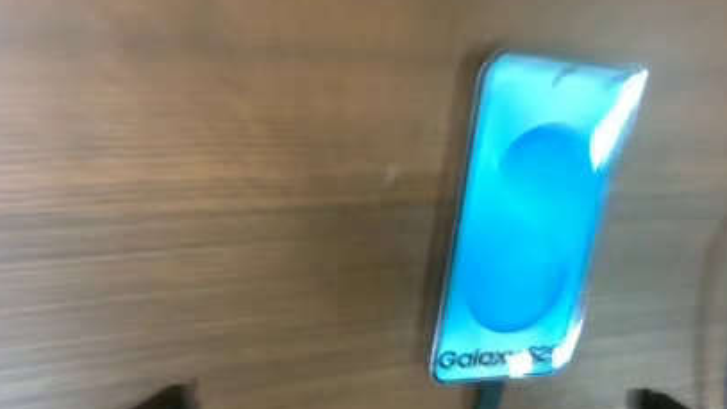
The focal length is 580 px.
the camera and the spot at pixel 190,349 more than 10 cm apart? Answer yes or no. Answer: yes
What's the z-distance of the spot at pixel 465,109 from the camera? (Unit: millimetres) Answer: 225
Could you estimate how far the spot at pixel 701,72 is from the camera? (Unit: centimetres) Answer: 24.9
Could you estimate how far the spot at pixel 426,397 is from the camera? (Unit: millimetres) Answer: 264
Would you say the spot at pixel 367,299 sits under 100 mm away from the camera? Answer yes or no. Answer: no
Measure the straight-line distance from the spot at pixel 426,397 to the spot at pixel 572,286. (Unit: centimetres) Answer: 8.5
